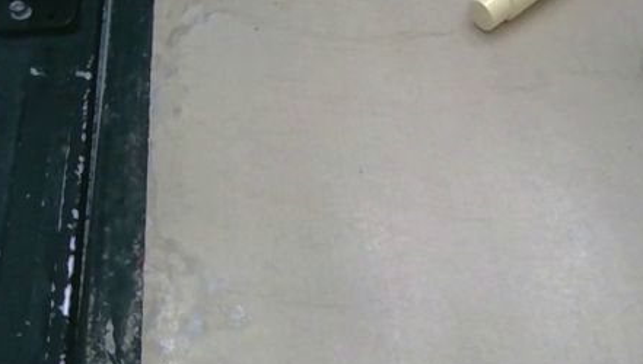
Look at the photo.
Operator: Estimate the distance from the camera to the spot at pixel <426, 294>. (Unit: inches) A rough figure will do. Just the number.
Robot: 14
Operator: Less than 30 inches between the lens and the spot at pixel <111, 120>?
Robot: yes
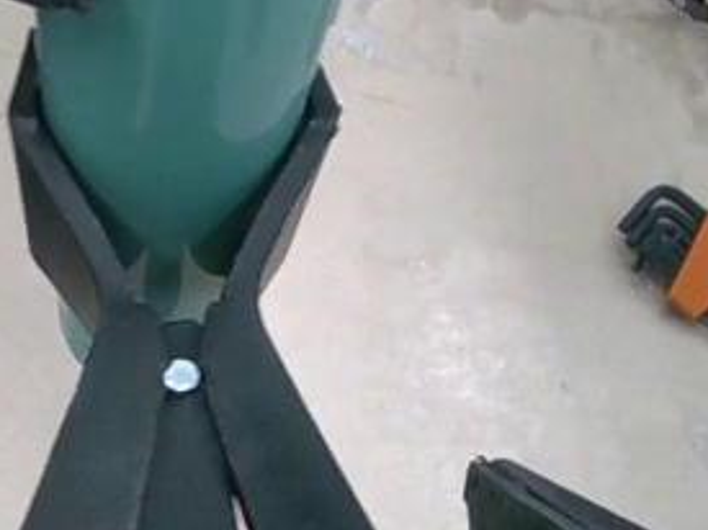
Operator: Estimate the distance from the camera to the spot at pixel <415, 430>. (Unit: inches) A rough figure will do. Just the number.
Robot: 18
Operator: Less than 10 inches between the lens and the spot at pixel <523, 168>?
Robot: no
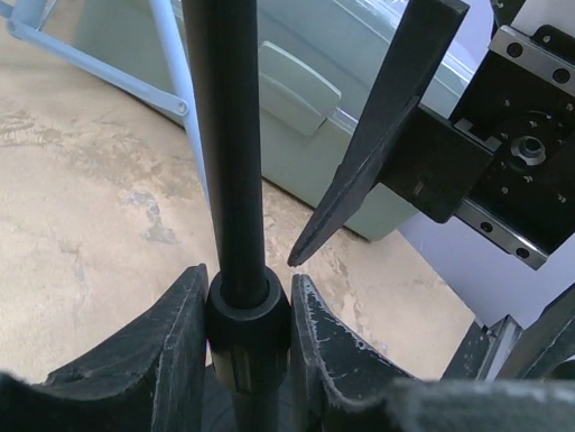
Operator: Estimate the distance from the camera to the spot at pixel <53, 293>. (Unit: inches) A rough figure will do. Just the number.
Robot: 12
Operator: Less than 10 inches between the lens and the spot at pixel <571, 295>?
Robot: yes
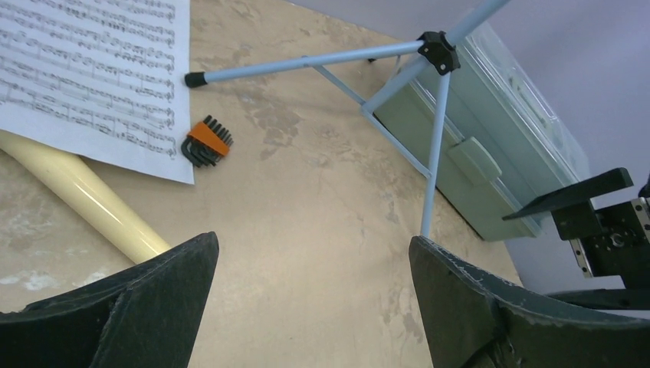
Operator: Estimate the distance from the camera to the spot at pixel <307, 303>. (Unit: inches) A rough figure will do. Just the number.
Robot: 16
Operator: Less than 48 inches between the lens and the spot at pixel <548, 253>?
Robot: yes
